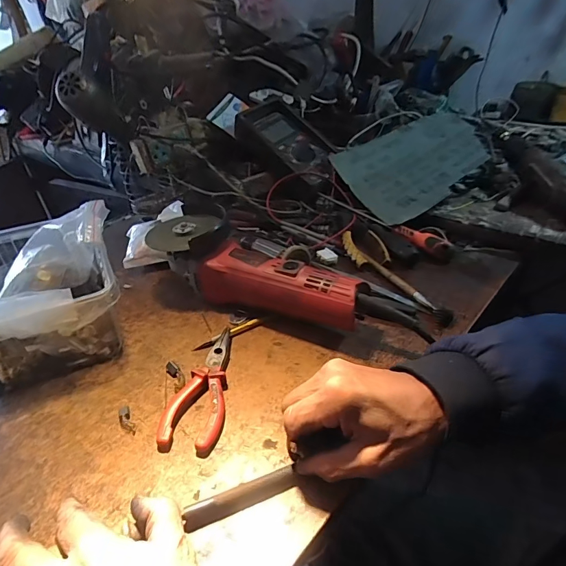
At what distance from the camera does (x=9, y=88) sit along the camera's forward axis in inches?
49.68

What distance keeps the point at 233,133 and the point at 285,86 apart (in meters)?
0.243

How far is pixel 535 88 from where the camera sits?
87.1 cm

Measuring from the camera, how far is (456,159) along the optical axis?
635mm

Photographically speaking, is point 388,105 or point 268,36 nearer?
point 388,105

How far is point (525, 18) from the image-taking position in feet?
2.811

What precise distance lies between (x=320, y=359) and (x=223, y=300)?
142 mm

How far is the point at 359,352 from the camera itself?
422 mm

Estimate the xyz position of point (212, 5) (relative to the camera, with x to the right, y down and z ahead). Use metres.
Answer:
(-0.187, -0.720, 1.063)

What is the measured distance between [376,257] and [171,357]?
1.041ft

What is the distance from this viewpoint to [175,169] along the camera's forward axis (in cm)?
73.0

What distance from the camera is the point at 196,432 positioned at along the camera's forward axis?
0.343 metres

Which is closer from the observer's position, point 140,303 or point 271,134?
point 140,303

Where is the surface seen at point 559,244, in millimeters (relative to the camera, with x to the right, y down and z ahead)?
(358, -48, 534)

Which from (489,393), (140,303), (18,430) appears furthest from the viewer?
(140,303)

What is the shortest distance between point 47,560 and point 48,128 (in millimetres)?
1217

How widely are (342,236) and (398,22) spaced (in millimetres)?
701

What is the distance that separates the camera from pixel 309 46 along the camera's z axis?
3.029 ft

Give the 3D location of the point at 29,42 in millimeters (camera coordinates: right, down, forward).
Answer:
(-867, -817, 1355)

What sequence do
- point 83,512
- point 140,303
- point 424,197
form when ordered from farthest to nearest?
1. point 424,197
2. point 140,303
3. point 83,512

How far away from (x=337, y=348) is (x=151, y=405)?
0.658 ft

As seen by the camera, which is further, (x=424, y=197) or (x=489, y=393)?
(x=424, y=197)

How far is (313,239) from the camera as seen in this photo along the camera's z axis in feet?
1.953
